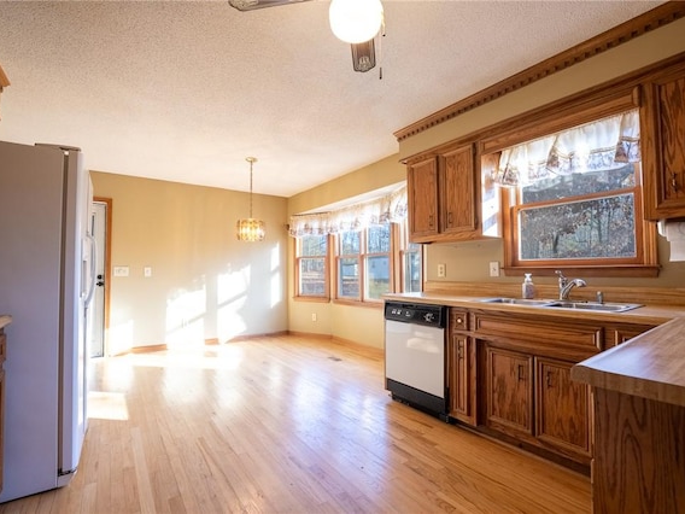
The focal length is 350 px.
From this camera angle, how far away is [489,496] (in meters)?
1.71

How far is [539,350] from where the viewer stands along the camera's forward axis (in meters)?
2.02

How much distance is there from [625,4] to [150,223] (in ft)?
16.9

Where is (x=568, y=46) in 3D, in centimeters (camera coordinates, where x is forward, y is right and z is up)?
(210, 136, 127)

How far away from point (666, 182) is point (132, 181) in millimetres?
5387

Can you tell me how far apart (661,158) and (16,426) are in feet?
11.6

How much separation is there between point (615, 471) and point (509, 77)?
8.04ft

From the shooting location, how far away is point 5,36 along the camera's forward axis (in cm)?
192

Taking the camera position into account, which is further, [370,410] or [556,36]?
[370,410]

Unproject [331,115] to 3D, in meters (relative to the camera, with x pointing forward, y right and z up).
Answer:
(2.94, -0.10, 1.20)

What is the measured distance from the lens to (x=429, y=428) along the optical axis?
242cm

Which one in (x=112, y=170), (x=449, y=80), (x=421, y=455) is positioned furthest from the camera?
(x=112, y=170)

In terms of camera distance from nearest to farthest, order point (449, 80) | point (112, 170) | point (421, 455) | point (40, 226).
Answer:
point (40, 226) < point (421, 455) < point (449, 80) < point (112, 170)

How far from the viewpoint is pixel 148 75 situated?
229 centimetres

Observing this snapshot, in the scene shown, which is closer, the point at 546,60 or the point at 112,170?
the point at 546,60

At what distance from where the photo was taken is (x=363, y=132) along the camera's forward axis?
10.9 ft

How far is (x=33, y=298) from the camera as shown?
1.71 metres

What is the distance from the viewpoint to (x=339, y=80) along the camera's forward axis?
7.85 ft

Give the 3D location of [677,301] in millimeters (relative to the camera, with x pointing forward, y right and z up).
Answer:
(1928, 1850, -243)

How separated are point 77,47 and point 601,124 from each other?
3190 millimetres

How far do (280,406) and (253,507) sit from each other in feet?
3.93

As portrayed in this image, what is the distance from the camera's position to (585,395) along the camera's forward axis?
1.83 metres

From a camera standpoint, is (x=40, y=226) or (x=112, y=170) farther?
(x=112, y=170)
